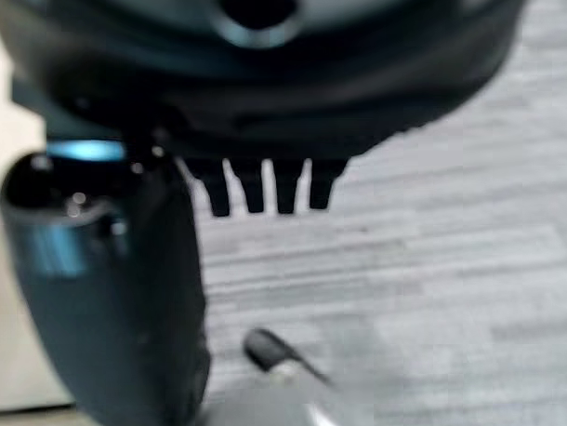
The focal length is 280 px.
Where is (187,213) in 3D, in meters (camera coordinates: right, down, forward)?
(-0.029, 0.000, 0.085)

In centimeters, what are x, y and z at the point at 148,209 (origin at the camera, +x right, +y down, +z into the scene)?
(-3.4, -0.1, 7.1)

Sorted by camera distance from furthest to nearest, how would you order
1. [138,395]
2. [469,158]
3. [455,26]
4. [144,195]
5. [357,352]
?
[469,158]
[357,352]
[138,395]
[144,195]
[455,26]

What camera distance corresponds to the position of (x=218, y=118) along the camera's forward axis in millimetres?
61

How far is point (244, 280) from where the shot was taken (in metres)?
0.64

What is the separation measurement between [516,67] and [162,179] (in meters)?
1.14

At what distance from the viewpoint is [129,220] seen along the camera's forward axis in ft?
0.22

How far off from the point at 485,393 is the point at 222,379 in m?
0.49

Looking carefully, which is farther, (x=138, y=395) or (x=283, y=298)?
(x=283, y=298)

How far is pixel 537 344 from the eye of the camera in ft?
1.69

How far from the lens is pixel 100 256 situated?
66mm

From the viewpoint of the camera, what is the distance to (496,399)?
485 mm

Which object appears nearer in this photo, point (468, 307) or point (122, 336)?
point (122, 336)

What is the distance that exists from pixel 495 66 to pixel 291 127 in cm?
4.7

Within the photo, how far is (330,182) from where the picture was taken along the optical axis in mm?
124

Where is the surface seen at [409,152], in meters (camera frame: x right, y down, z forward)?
(0.335, -0.162, 0.753)

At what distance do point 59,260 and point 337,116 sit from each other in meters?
0.07

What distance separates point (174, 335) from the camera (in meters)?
0.09

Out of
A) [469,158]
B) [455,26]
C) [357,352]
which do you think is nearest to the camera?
[455,26]

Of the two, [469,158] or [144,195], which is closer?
[144,195]

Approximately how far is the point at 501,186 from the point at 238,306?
2.228 ft

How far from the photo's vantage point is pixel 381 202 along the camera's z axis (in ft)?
2.27

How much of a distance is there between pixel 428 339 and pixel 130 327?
60.5cm
